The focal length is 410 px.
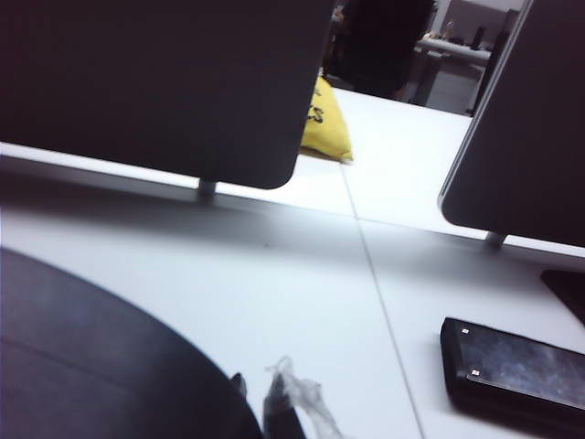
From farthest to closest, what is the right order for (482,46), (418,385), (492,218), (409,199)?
(482,46)
(409,199)
(492,218)
(418,385)

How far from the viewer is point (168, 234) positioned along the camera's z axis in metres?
0.442

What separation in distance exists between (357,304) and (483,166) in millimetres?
243

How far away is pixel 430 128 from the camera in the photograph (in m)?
1.042

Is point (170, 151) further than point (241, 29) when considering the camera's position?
Yes

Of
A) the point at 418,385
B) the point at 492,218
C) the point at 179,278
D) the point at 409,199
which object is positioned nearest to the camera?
the point at 418,385

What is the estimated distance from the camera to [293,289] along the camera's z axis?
16.03 inches

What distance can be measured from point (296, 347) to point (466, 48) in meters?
3.627

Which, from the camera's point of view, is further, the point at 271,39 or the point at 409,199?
the point at 409,199

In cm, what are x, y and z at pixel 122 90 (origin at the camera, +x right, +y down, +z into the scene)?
(-18.5, -13.6, 44.3)

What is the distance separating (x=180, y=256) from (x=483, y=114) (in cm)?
36.9

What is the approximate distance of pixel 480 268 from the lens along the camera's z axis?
0.515 m

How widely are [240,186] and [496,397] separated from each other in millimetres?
348

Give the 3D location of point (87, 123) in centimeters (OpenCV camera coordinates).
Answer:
(-23.3, -10.4, 46.2)

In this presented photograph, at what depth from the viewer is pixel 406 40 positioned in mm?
2760

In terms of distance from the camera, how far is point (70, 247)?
0.393 meters

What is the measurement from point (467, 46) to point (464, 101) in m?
0.450

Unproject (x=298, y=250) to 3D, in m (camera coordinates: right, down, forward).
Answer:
(0.001, 0.036, 0.467)

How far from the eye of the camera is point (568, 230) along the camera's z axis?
21.82 inches

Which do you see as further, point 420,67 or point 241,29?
point 420,67

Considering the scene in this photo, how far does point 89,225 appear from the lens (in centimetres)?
42.8

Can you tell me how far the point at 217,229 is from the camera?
46.9 cm

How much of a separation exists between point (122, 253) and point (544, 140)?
0.482 metres
